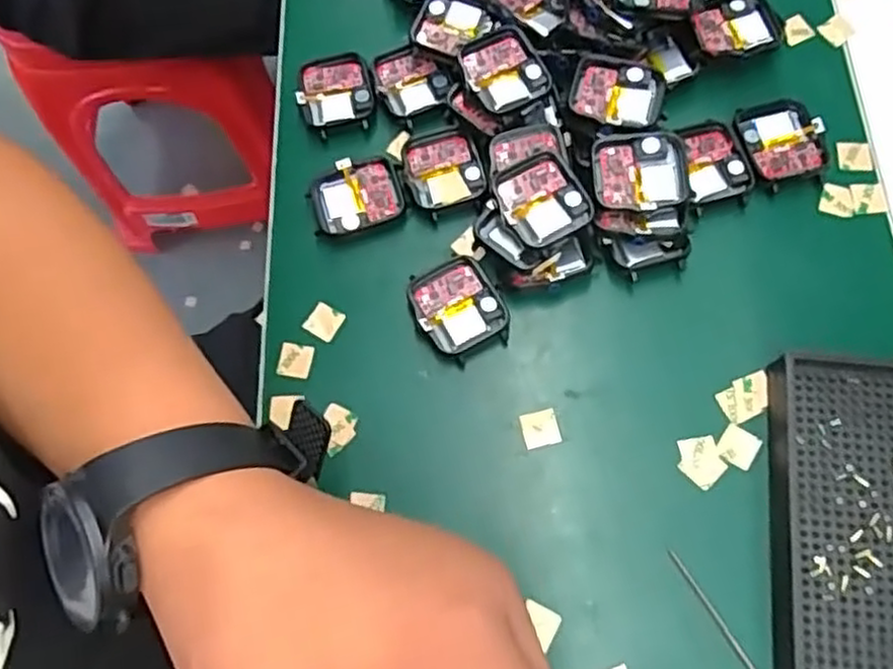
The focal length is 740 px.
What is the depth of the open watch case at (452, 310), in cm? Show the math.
Edge pixels: (439, 266), (477, 351)
Physical span: about 4.4 cm
Apparent span = sqrt((477 - 439)^2 + (351 - 266)^2) = 93 px
Depth = focal length * physical span / apparent span = 740 * 4.4 / 93 = 35.0 cm
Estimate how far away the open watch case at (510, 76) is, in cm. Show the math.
Edge pixels: (485, 35), (523, 108)
Physical span: about 4.0 cm
Apparent span = sqrt((523 - 485)^2 + (108 - 35)^2) = 82 px
Depth = focal length * physical span / apparent span = 740 * 4.0 / 82 = 36.1 cm
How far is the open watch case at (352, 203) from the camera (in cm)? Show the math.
Edge pixels: (310, 198), (404, 198)
Physical span: about 4.7 cm
Apparent span = 404 - 310 = 94 px
Depth = focal length * physical span / apparent span = 740 * 4.7 / 94 = 37.0 cm
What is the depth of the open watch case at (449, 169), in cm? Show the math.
Edge pixels: (427, 135), (457, 207)
Physical span: about 3.9 cm
Apparent span = sqrt((457 - 427)^2 + (207 - 135)^2) = 78 px
Depth = focal length * physical span / apparent span = 740 * 3.9 / 78 = 37.0 cm
